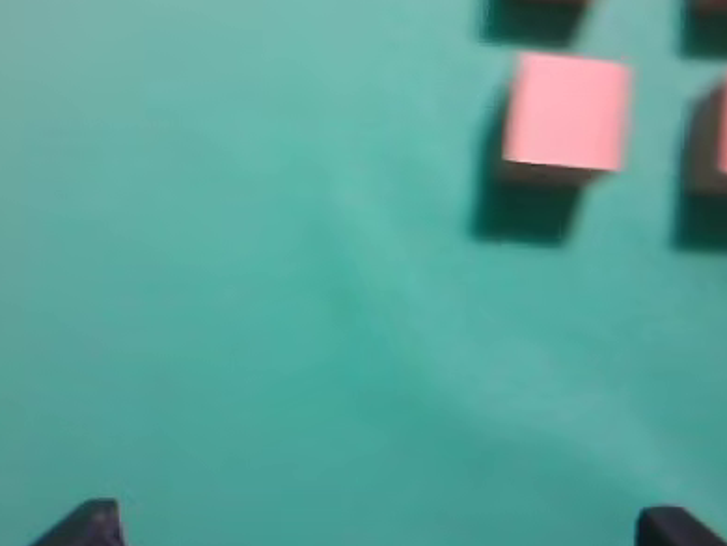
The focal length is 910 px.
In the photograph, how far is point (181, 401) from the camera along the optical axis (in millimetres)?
271

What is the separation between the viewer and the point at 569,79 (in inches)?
9.97

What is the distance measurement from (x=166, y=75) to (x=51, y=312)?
79 mm

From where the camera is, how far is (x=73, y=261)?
0.902 feet

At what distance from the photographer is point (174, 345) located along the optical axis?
27.3 cm

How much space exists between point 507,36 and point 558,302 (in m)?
0.084

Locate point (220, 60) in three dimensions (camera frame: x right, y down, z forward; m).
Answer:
(-0.044, -0.065, 0.284)

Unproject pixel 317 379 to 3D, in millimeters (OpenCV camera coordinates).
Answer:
(-14, 32, 272)

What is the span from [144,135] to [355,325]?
0.086 metres

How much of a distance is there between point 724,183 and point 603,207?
3.5 cm

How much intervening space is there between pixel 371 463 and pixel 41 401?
0.098 metres

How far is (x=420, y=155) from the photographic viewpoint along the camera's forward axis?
0.281 meters

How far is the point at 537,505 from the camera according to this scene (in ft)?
0.882

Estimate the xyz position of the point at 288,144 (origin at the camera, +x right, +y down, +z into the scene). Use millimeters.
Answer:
(-23, -39, 281)

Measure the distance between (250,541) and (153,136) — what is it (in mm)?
124

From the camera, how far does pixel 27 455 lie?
10.52 inches

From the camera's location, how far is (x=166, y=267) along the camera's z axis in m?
0.276

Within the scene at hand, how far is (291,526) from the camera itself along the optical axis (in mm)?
267
